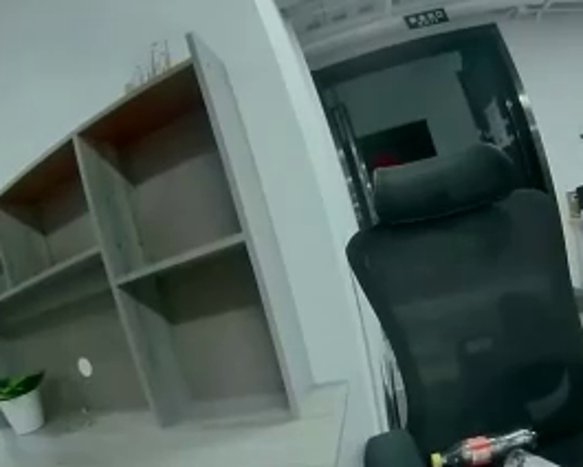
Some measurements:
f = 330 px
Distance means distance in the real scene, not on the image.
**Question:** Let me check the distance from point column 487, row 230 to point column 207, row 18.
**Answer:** 0.735 meters

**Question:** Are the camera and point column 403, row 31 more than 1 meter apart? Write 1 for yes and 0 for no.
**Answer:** 1

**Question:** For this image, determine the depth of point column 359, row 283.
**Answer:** Its depth is about 0.763 meters.

